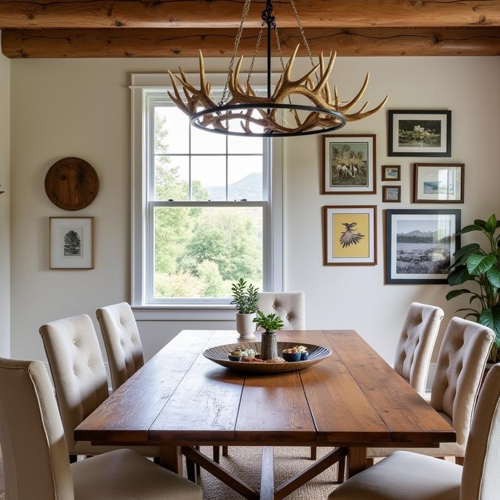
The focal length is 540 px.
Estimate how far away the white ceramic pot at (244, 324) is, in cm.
293.9
